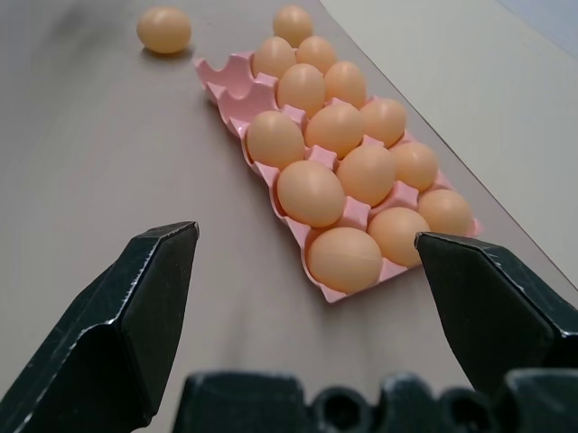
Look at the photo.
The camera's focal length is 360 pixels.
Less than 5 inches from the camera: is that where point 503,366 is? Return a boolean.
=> true
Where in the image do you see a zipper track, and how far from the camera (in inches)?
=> not found
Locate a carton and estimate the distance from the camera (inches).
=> 226,76, 12.3 inches
